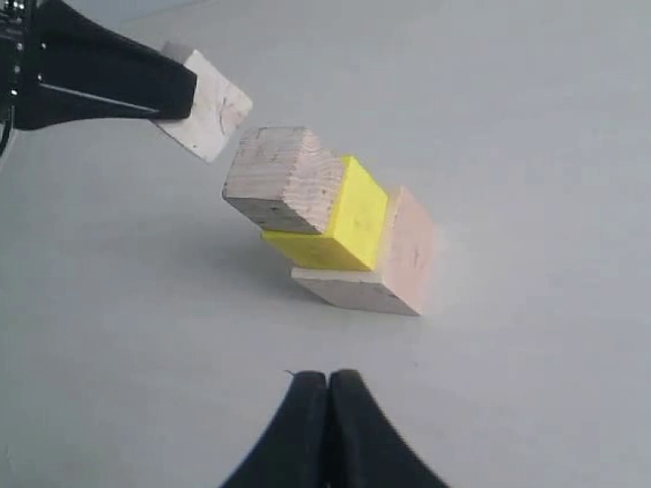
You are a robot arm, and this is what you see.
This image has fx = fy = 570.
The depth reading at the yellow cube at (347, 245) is 14.6 in.
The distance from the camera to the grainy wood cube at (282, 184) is 12.8 in.
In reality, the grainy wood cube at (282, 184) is 2.7 in wide.
